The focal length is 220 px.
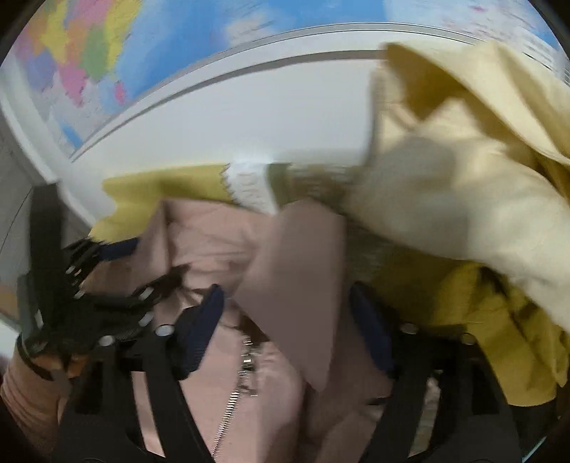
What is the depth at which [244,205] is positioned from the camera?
0.687 feet

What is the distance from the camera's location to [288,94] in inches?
5.04

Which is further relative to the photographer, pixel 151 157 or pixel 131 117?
pixel 151 157

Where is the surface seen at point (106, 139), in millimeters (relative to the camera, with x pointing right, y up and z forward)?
(-257, 133, 220)

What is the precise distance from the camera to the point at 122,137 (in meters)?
0.208

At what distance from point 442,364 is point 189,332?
0.098 m

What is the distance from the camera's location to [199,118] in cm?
16.4

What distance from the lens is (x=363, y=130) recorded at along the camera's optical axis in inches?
5.27

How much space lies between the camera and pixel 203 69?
121mm

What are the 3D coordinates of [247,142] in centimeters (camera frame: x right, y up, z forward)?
(-3.1, 7.6, 17.6)

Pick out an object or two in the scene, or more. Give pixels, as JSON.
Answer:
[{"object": "coloured map", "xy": [178, 53]}, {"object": "cream garment", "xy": [463, 178]}]

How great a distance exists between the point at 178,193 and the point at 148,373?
22.5 cm

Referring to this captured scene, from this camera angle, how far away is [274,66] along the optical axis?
111 millimetres

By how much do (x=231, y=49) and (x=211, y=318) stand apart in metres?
0.161

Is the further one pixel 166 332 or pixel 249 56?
pixel 249 56

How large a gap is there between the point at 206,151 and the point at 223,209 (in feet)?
0.201

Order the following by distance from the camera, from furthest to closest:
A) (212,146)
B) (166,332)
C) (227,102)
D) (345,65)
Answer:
(212,146)
(227,102)
(345,65)
(166,332)

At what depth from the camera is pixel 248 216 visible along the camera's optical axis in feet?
0.674
